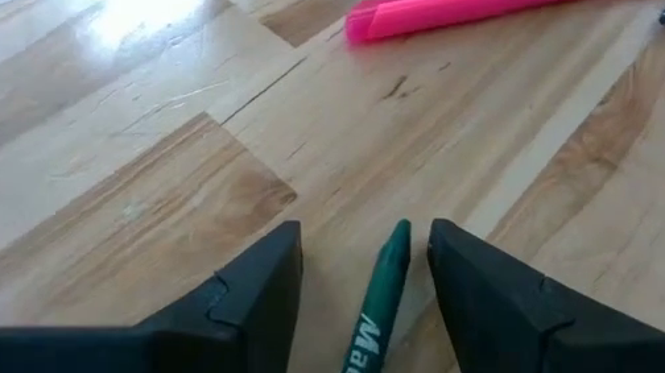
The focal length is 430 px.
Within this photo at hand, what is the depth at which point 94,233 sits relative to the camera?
9.3cm

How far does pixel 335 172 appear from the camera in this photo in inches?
3.83

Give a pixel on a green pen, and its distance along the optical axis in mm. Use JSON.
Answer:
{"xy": [372, 324], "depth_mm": 83}

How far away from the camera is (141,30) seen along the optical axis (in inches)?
4.88

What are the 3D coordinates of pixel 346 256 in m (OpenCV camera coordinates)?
(0.003, 0.014, 0.089)

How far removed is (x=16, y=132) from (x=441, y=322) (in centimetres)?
11.2

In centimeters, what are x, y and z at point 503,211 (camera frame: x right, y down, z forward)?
(3.6, 0.5, 9.0)

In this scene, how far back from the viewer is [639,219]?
9.0 cm

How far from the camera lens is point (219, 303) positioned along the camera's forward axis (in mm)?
64

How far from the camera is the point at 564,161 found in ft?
0.320

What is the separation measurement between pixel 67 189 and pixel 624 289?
0.397 ft

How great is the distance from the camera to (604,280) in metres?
0.084

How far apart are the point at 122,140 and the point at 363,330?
74 mm

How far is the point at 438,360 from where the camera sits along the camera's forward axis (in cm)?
8.3

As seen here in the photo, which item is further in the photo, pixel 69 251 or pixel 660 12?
pixel 660 12

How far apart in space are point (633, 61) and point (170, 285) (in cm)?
12.8

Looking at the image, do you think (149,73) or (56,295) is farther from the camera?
(149,73)

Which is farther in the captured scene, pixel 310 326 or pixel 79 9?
pixel 79 9
